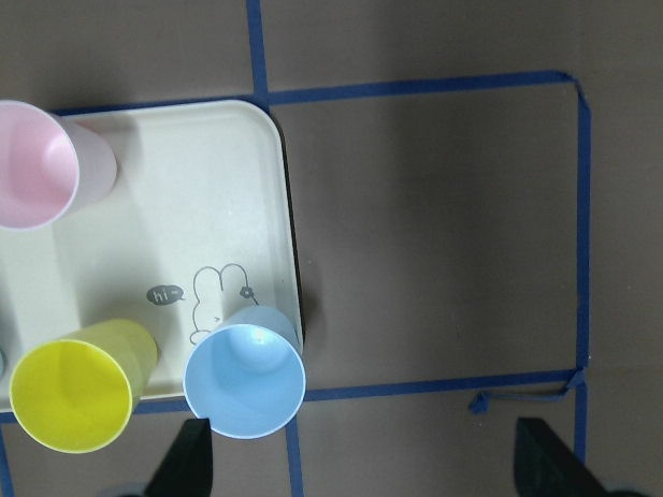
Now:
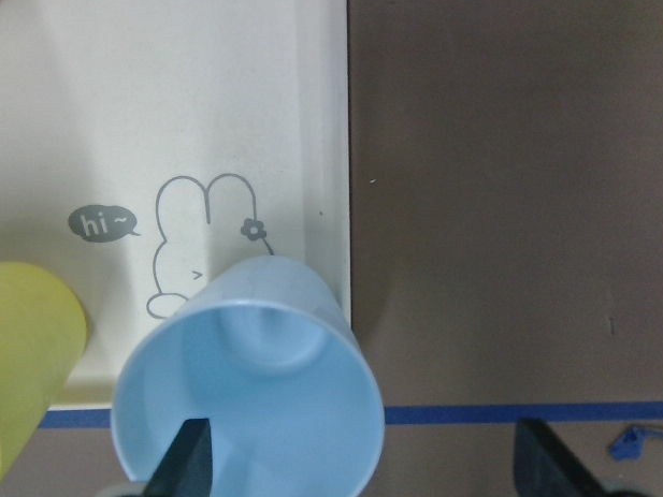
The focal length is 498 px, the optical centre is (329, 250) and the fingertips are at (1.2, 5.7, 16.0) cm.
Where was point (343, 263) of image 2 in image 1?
[295, 306]
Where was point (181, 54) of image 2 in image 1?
[203, 206]
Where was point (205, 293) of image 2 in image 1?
[220, 328]
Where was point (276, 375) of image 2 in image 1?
[264, 372]
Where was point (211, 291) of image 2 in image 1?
[223, 327]
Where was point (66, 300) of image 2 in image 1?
[147, 337]
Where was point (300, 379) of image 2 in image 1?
[276, 372]
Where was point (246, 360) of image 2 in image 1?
[246, 364]
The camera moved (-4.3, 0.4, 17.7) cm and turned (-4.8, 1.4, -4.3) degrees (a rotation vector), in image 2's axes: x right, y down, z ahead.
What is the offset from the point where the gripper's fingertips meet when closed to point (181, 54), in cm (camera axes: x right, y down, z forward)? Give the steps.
Same point in image 1: (203, 206)
Lens distortion: small
With the camera's turn undone = (203, 206) rotated by (4.8, -1.4, 4.3) degrees = (194, 153)
Disparity in y = 153 − 54 = 99 px
Pixels from centre = 153 − 250 = -97 px
Depth = (focal length × move down − pixels from centre × move ahead) ÷ disparity = (498 × 0.4 − (-97) × 17.7) ÷ 99 = (199.2 − (-1716.9)) ÷ 99 = 1916.1 ÷ 99 = 19.4 cm
Right of the camera = (x − centre x) × depth ÷ focal length = (181 − 329) × 19.4 ÷ 498 = -5.8 cm
Down from the camera = (y − centre y) × depth ÷ focal length = (54 − 250) × 19.4 ÷ 498 = -7.6 cm
From the fingertips = (right, down, depth) − fingertips = (-5.8, -7.6, 19.4) − (1.2, 5.7, 16.0) = (-7.0, -13.3, 3.4) cm
Between the fingers? no
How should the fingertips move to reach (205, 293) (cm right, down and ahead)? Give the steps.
Same point in image 1: (220, 328)
Lens distortion: small, but there's too little parallax to triangulate reliably
Estimated depth ≈ 16.4 cm
Right of the camera = (x − centre x) × depth ÷ focal length = (205 − 329) × 16.4 ÷ 498 = -4.1 cm
Down from the camera = (y − centre y) × depth ÷ focal length = (293 − 250) × 16.4 ÷ 498 = 1.4 cm
From the fingertips = (right, down, depth) − fingertips = (-4.1, 1.4, 16.4) − (1.2, 5.7, 16.0) = (-5.3, -4.3, 0.4) cm
Between the fingers? no
